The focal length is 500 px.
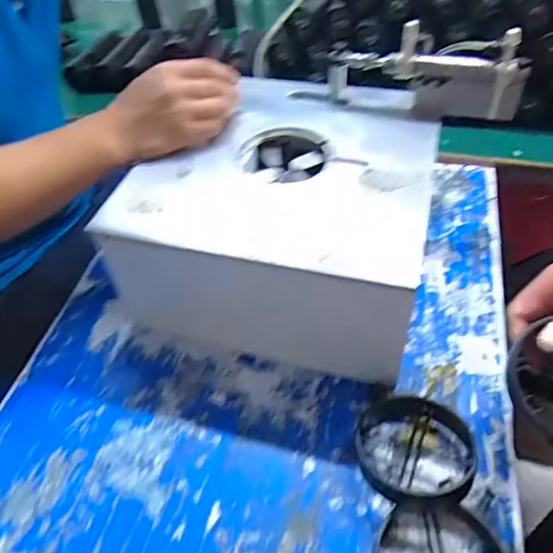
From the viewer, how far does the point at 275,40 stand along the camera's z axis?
2.591 ft

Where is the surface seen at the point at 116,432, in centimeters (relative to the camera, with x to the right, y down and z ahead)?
(-15.6, 15.1, 50.5)

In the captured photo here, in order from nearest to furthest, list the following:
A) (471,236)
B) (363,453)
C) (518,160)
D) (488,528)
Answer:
(488,528) → (363,453) → (471,236) → (518,160)

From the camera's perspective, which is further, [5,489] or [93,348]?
[93,348]

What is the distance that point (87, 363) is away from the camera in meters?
0.560

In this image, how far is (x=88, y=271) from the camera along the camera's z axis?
0.653 m

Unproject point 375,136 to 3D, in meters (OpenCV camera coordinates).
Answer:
(0.108, -0.153, 0.540)

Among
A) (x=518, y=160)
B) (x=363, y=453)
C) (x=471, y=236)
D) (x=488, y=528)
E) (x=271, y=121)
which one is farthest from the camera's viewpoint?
(x=518, y=160)

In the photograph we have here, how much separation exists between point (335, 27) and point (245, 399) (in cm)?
58.5

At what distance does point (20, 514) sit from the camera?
0.461 metres

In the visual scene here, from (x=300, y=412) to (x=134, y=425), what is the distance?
163mm

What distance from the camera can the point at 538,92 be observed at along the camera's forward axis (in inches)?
27.97

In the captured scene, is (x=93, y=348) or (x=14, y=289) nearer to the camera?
(x=93, y=348)

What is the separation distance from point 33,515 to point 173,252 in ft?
0.860

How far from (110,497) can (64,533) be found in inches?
1.76

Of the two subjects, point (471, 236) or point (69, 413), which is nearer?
point (69, 413)

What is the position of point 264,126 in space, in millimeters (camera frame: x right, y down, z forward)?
(-14, -171, 560)

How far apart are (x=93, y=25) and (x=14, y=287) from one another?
2.695 feet

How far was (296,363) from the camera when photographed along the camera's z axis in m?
0.532

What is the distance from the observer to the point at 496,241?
0.640 m

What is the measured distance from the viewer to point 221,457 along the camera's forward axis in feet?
1.592

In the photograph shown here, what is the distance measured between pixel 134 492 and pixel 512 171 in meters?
0.648

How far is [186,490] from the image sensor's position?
470 millimetres
